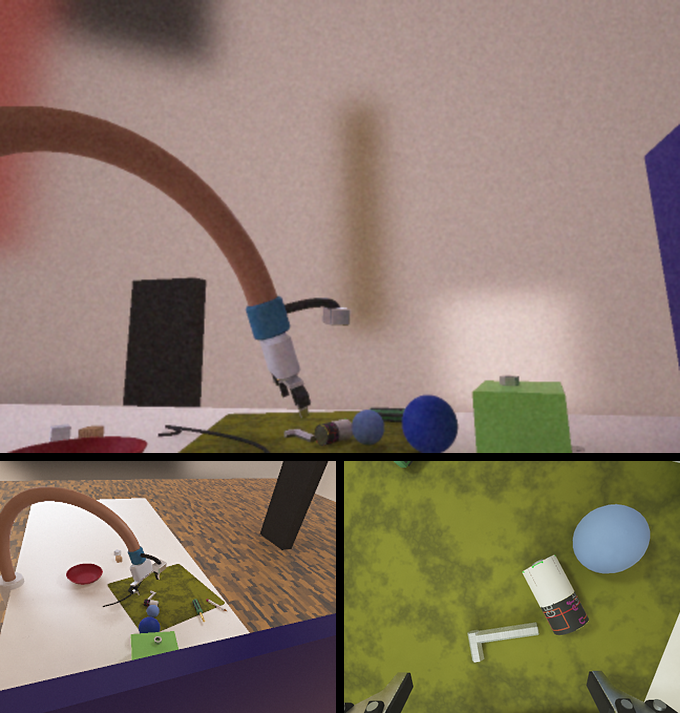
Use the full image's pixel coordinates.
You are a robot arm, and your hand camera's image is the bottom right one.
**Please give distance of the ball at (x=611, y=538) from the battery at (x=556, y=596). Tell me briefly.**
About 4.5 cm.

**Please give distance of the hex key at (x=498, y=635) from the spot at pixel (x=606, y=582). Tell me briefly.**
About 9.1 cm.

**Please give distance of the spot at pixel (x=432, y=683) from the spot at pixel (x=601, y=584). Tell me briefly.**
About 16.0 cm.

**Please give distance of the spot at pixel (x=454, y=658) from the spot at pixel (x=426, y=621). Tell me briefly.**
About 3.9 cm.

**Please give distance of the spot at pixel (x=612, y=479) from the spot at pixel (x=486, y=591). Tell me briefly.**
About 12.8 cm.

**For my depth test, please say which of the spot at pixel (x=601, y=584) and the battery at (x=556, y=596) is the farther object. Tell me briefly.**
Probably the spot at pixel (x=601, y=584).

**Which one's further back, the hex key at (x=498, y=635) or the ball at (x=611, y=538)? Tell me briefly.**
The hex key.

